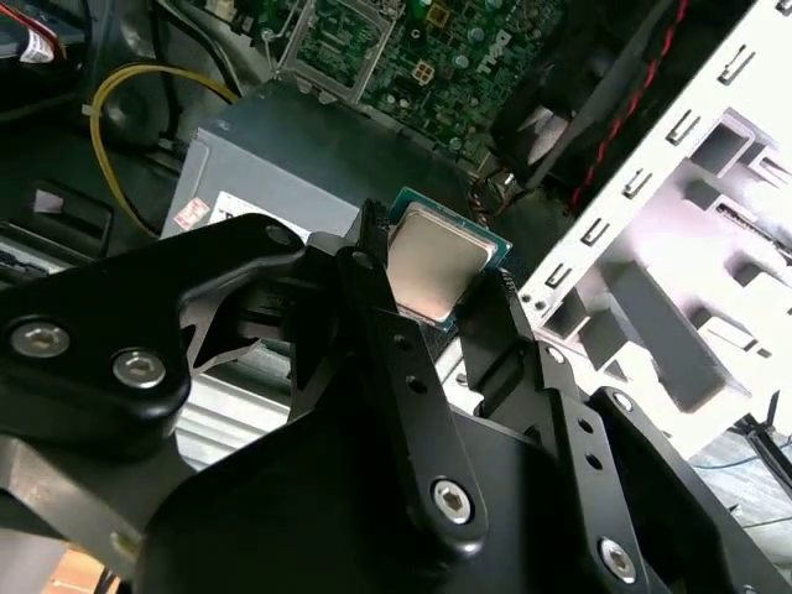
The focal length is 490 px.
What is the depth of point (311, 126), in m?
0.247
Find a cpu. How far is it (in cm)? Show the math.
Location: (436, 258)
Opposite edges: (407, 308), (457, 215)
Size in the image = √((457 − 407)² + (308 − 215)²) = 106 px
Actual size ≈ 3.4 cm
Depth = focal length × actual size ÷ size in the image = 490 × 3.4 ÷ 106 = 15.7 cm
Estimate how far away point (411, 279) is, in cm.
15.1
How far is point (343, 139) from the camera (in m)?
0.257
